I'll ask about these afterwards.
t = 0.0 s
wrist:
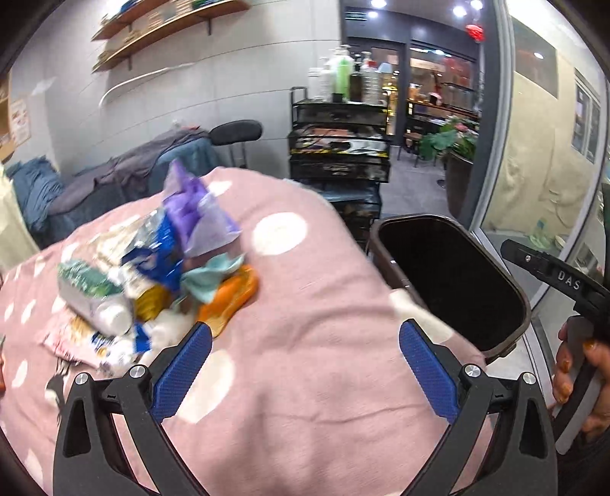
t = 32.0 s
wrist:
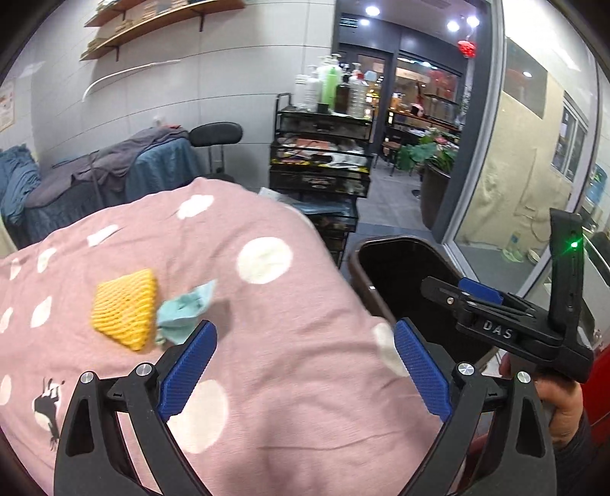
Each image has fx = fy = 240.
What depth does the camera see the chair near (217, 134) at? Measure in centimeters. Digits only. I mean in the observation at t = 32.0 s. 107.5
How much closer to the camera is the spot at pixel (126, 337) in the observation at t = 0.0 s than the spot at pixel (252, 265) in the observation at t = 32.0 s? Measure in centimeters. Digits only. 10.2
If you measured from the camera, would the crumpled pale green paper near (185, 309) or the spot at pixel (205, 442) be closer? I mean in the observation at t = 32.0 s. spot at pixel (205, 442)
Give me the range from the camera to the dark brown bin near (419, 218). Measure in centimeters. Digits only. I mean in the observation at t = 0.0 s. 41.8
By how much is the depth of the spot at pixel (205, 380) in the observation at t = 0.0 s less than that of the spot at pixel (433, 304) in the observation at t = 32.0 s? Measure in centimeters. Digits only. 29.0
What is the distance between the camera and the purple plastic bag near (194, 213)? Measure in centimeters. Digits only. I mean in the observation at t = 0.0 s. 22.6
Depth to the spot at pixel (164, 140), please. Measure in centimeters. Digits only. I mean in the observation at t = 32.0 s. 87.0
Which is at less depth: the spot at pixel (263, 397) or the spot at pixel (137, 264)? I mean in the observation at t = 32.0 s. spot at pixel (263, 397)
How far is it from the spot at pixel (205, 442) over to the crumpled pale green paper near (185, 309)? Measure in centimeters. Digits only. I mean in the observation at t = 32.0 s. 12.9
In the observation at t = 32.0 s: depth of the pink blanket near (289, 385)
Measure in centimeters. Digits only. 16.2
